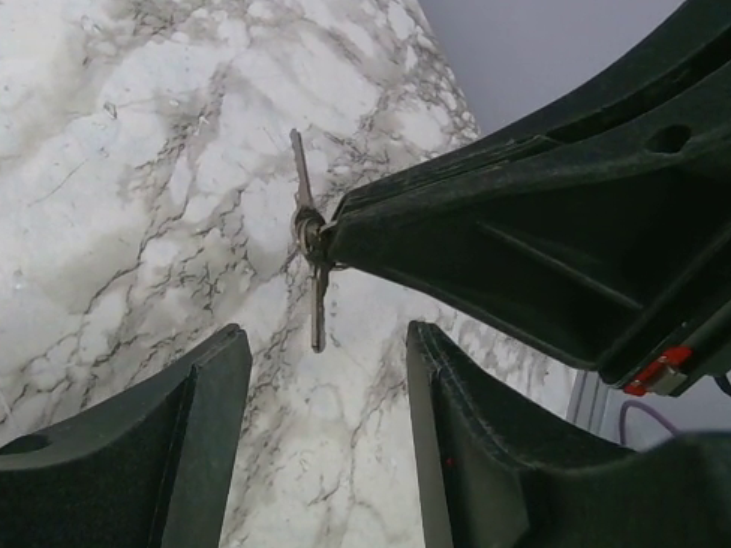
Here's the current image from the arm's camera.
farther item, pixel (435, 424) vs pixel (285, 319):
pixel (285, 319)
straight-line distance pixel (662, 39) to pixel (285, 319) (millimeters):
235
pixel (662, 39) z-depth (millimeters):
148
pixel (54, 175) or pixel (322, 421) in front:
pixel (54, 175)
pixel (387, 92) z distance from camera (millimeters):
514
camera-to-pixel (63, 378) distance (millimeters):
224
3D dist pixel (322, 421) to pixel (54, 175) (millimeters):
185
